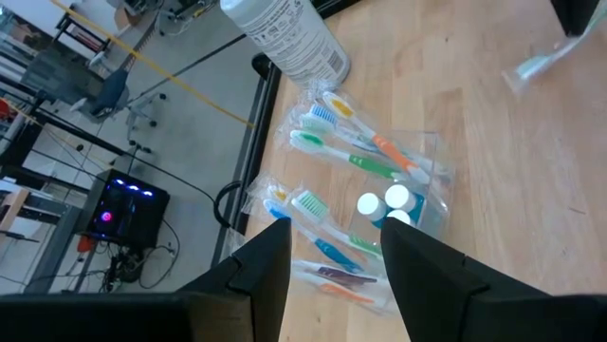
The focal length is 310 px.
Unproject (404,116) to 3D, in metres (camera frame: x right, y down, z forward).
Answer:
(0.138, -0.081, 0.430)

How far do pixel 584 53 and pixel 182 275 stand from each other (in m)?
2.100

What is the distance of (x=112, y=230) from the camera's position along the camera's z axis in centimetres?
210.9

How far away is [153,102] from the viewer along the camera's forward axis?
3658 millimetres

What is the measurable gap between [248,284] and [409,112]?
0.413 metres

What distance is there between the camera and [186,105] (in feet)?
9.990

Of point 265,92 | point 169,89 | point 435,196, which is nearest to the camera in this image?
point 435,196

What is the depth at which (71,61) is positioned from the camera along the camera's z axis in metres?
3.119

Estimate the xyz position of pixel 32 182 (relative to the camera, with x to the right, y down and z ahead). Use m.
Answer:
(-2.210, 0.072, 2.457)

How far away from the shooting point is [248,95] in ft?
7.979

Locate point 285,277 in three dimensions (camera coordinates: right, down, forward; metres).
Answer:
(-0.006, 0.031, 0.092)

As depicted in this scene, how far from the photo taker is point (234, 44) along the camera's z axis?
2.992 metres

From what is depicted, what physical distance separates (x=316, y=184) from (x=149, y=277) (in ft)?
7.087

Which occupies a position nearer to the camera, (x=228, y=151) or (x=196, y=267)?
(x=196, y=267)

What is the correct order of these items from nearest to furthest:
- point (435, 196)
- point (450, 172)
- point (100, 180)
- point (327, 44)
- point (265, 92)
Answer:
point (435, 196) < point (450, 172) < point (327, 44) < point (265, 92) < point (100, 180)

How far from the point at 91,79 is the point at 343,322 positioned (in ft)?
12.514

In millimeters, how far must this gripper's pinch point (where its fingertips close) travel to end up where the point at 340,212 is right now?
322

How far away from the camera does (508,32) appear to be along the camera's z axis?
387 mm

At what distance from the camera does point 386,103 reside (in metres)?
0.459

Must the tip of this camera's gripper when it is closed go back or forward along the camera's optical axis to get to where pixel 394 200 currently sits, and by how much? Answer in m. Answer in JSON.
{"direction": "forward", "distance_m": 0.168}

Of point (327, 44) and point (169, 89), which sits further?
point (169, 89)

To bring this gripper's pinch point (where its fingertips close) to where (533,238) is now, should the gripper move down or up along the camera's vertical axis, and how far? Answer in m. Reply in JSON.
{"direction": "down", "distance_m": 0.042}

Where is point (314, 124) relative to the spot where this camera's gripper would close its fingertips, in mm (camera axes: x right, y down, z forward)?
(-3, -62, 163)

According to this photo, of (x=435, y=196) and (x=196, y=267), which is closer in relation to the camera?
(x=435, y=196)

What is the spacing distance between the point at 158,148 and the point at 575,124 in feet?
10.478

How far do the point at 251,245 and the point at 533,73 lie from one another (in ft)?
1.329

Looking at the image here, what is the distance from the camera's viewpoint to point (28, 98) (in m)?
2.403
